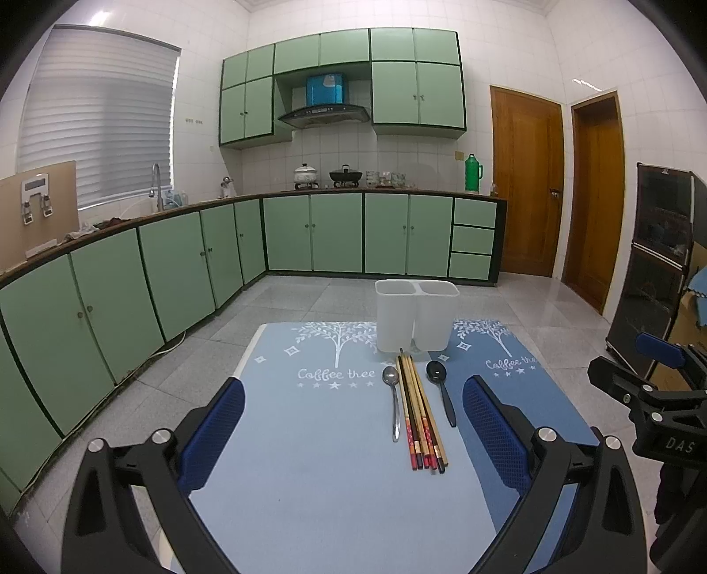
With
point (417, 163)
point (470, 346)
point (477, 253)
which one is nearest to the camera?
point (470, 346)

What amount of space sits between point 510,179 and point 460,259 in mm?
1133

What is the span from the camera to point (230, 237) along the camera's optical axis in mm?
1861

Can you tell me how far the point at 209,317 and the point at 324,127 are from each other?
214.1cm

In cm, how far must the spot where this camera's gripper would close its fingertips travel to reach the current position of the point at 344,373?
33.9

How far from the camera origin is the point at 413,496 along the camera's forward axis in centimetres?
24.2

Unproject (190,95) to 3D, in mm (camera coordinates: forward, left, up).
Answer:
(1588, 1486, 1869)

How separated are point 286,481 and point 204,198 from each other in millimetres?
2619

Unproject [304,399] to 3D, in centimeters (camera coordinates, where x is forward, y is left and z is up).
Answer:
(39.7, 7.6, -15.5)

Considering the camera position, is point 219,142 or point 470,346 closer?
point 470,346

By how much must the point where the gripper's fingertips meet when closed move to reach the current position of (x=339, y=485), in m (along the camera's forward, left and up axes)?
(0.130, 0.016, -0.181)

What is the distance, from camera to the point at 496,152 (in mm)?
2161

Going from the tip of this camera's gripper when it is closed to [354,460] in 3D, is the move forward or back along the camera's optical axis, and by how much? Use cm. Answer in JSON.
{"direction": "forward", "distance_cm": 16.5}

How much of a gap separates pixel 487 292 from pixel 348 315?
1.218 meters

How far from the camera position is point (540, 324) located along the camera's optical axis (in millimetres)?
1582

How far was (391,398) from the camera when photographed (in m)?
0.400

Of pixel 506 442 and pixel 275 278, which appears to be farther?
pixel 275 278

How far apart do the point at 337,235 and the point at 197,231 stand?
1.185m

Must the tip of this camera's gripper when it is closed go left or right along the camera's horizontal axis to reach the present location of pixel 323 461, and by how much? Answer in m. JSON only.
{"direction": "left", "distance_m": 0.037}

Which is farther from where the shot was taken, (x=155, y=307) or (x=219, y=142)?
(x=219, y=142)

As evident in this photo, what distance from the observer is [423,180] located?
244.9 centimetres

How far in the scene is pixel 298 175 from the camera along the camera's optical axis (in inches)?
90.93

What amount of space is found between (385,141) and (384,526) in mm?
2821

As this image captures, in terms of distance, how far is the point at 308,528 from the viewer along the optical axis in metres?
0.206

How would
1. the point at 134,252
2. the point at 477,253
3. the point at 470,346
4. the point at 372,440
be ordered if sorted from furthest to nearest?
the point at 477,253 > the point at 134,252 > the point at 470,346 > the point at 372,440

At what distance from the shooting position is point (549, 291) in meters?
2.137

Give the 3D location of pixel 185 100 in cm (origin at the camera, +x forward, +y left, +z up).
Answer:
(155.9, 149.5, 177.9)
